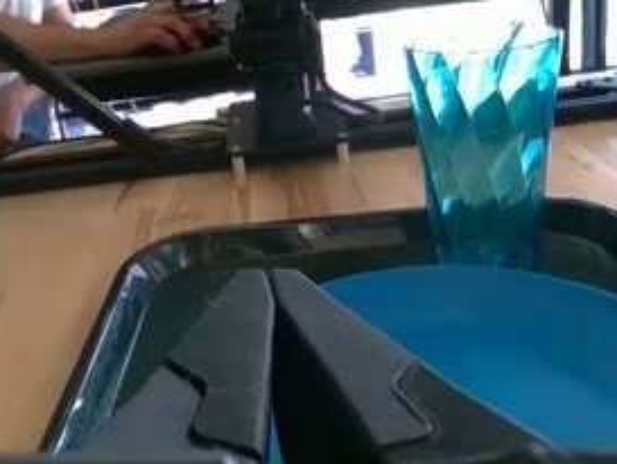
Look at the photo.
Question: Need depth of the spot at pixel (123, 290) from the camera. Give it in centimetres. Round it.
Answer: 48 centimetres

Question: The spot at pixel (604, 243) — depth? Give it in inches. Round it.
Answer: 21 inches

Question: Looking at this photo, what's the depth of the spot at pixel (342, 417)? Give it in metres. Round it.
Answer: 0.07 metres

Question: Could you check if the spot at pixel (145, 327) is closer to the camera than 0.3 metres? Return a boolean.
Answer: False

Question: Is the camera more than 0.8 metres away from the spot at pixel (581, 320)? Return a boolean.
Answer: False

